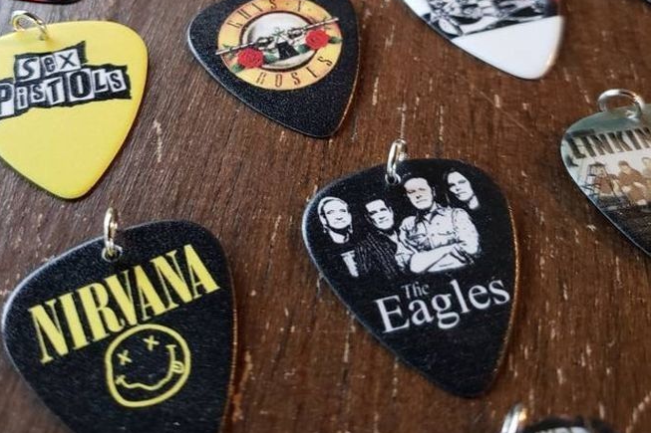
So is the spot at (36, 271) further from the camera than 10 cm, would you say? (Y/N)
Y
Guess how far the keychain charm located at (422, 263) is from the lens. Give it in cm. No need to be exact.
15 cm
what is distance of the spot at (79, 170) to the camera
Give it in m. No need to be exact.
0.15 m
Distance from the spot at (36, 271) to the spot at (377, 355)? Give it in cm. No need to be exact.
4 cm
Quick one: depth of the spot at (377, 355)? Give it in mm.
140 mm
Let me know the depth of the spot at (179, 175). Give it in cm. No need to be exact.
16 cm
